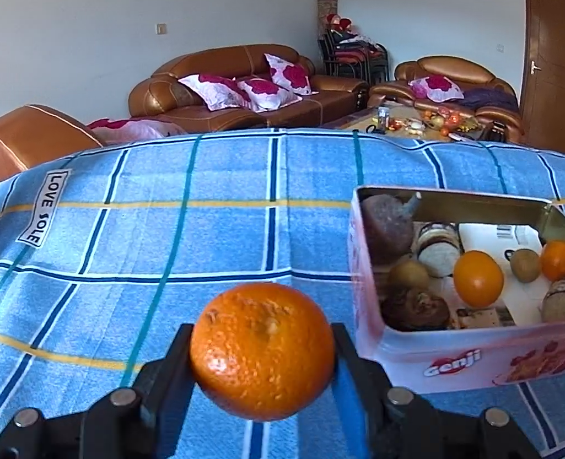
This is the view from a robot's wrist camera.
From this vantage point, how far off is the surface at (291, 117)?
roughly 2.26 meters
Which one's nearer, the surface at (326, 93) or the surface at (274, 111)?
the surface at (274, 111)
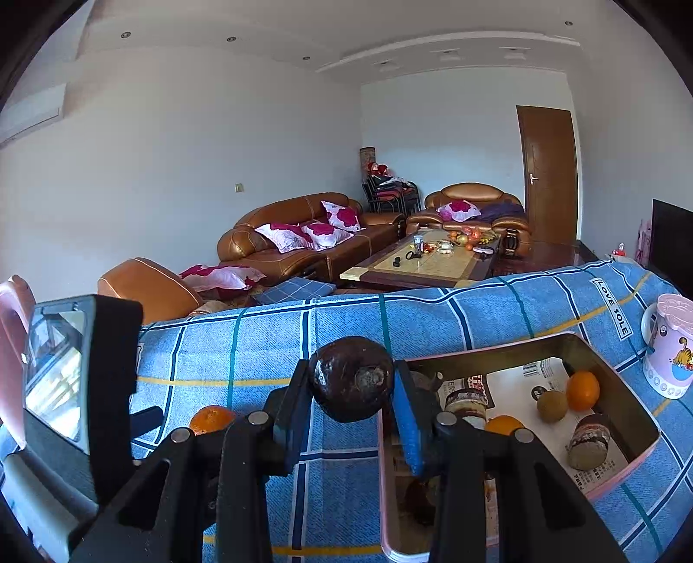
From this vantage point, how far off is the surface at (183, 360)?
roughly 0.25 meters
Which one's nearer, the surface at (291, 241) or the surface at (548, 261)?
the surface at (291, 241)
